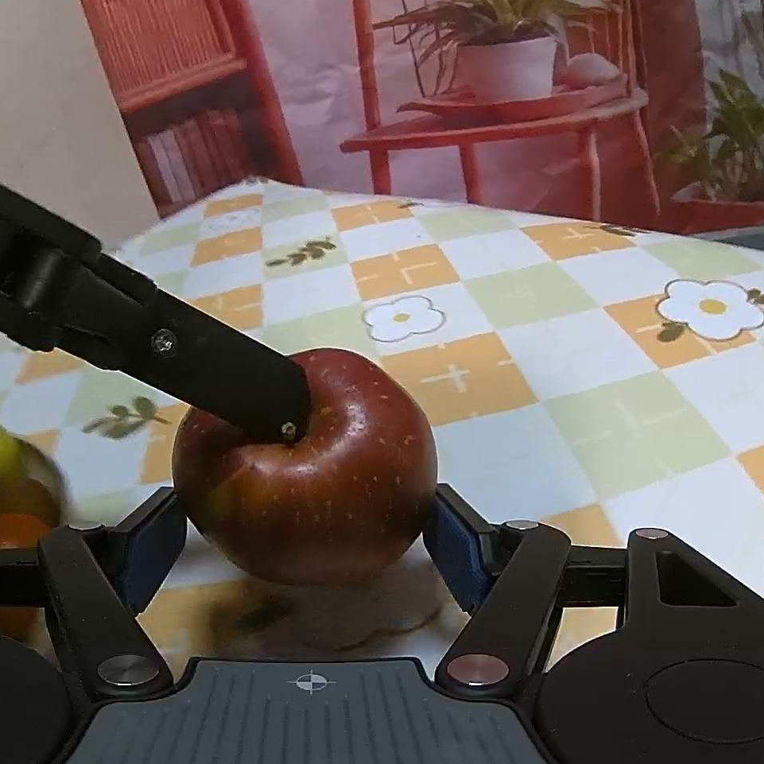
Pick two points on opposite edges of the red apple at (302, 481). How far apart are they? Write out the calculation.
True size ~ 5.6 cm
Endpoints: (203, 535), (425, 416)
Apparent size = sqrt((425 - 203)**2 + (535 - 416)**2) = 252 px
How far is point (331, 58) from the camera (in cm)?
69.3
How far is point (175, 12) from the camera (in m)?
0.649
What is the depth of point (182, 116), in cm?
72.7
